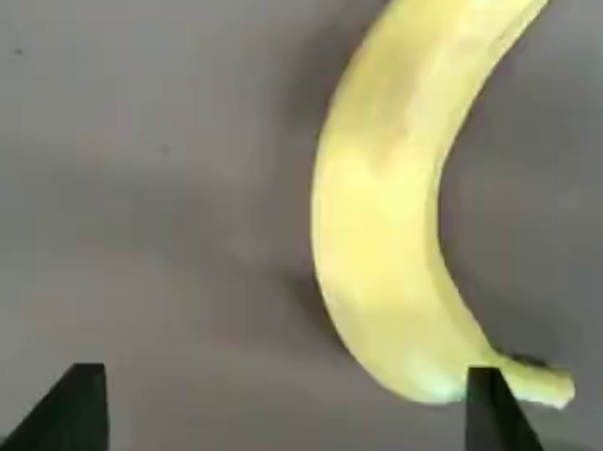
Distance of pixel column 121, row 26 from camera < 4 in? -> no
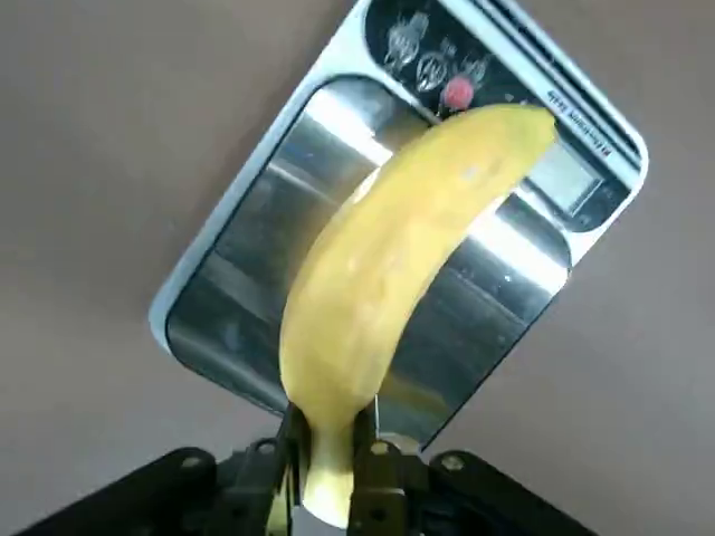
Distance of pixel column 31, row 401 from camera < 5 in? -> no
